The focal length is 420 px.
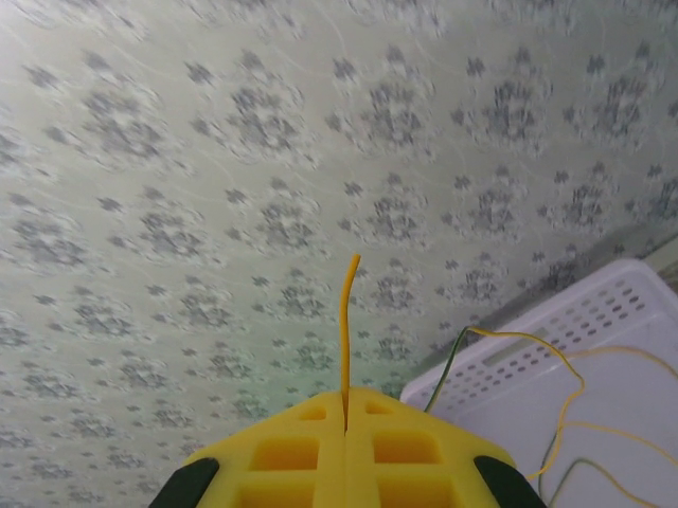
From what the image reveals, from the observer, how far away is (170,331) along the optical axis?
381 millimetres

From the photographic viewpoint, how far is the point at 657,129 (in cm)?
32.0

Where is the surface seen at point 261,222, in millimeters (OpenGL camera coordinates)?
(-61, 24, -319)

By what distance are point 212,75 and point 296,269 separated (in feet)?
0.546

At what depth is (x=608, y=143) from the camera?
0.321m

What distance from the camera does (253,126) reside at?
0.887 ft

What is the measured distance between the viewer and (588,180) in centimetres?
34.2

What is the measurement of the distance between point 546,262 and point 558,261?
0.56 inches

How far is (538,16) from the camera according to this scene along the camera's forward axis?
0.828 feet

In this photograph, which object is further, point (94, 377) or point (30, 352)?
point (94, 377)

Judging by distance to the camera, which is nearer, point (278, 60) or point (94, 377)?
point (278, 60)

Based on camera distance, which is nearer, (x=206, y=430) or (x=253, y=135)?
(x=253, y=135)

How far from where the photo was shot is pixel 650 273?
313 millimetres

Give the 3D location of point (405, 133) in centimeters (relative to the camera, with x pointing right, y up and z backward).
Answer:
(4.5, 8.5, -29.0)

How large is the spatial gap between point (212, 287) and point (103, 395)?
0.637 ft

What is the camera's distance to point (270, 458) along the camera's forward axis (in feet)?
0.237

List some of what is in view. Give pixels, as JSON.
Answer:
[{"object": "yellow cable", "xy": [344, 329]}]

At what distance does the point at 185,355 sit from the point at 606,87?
16.52 inches
